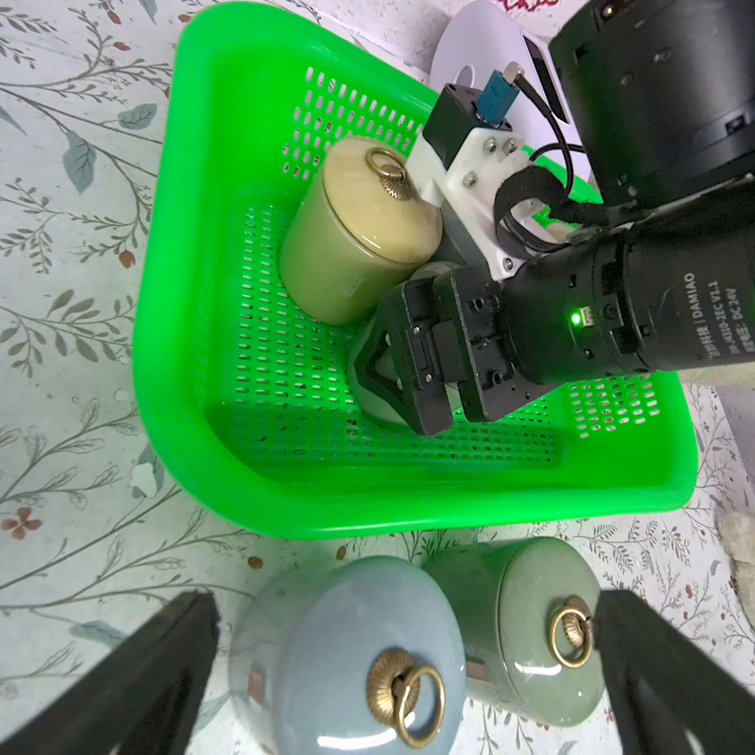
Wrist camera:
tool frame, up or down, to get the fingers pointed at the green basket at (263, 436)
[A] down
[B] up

A

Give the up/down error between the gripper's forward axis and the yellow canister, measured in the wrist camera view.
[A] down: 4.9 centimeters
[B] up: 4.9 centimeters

B

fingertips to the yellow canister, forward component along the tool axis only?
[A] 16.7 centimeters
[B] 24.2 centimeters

A

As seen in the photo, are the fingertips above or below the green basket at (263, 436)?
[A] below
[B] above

A

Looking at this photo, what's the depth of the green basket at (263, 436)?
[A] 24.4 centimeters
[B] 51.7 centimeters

A

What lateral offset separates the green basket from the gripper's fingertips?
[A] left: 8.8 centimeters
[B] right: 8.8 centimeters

A

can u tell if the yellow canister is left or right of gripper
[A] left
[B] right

A

